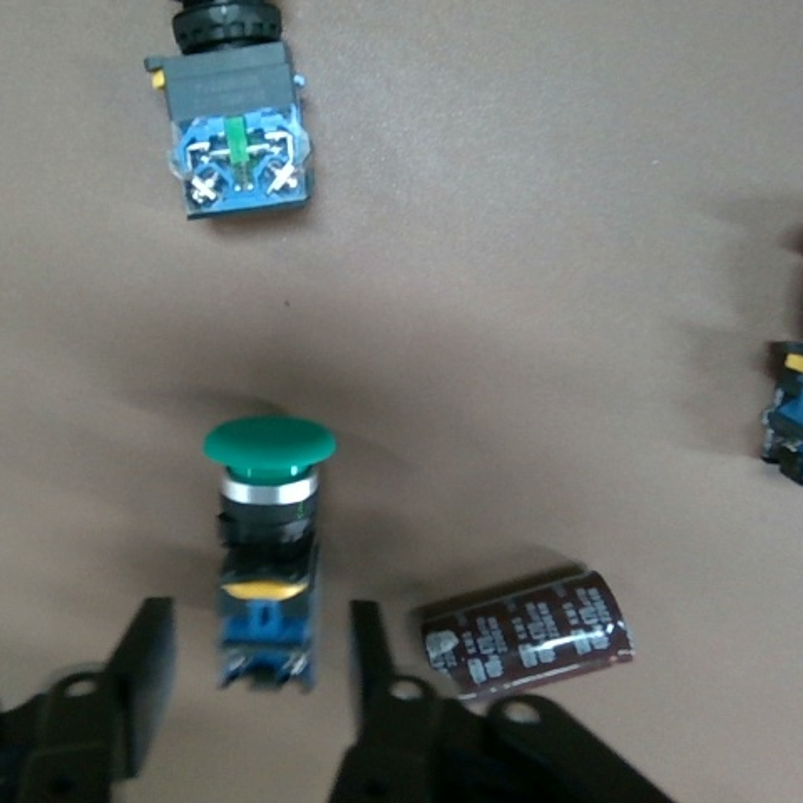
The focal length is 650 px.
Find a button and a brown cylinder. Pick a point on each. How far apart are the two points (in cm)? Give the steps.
Button: at (271, 502), depth: about 17.5 cm
Brown cylinder: at (531, 629), depth: about 20.3 cm
Gap across the image: about 9.2 cm
Depth gap = 20.3 - 17.5 = 2.8 cm
Total distance = sqrt(gap across the image^2 + depth gap^2) = sqrt(9.2^2 + 2.8^2) = 9.6 cm
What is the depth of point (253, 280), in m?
0.201
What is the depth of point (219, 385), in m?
0.210
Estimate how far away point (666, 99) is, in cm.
18.3
